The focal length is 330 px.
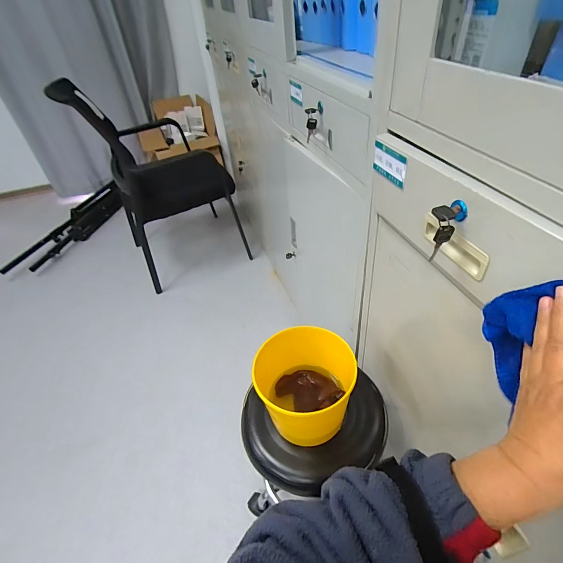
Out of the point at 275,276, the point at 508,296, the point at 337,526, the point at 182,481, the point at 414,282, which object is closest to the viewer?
the point at 337,526

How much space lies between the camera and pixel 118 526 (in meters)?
1.070

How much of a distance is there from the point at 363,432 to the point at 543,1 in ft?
2.389

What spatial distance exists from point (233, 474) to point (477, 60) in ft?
4.388

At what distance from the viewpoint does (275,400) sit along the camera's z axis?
0.728 meters

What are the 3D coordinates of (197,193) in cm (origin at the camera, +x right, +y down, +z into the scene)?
(-38.6, -41.1, 154.4)

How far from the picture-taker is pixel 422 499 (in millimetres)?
262

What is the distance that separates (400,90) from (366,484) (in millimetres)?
467

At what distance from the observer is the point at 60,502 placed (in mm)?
1048

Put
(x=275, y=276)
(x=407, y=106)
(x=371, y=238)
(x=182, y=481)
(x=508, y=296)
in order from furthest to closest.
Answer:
(x=275, y=276)
(x=182, y=481)
(x=371, y=238)
(x=407, y=106)
(x=508, y=296)

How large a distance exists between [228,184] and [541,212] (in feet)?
4.863

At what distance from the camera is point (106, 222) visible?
2.611m

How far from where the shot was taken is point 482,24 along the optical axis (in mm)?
387

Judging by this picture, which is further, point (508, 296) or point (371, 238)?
point (371, 238)

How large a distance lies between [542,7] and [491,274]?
0.304m

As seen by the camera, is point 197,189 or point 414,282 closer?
point 414,282

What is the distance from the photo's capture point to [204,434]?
1258 mm

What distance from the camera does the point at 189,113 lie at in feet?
8.351

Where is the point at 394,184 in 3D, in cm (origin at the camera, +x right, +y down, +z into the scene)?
(16.5, -14.1, 47.1)

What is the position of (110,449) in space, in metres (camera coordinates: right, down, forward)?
(-0.590, 0.583, 1.163)

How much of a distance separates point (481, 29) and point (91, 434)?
1.460 metres

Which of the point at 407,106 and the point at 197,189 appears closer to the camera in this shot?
the point at 407,106

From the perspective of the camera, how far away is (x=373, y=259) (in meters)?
0.659
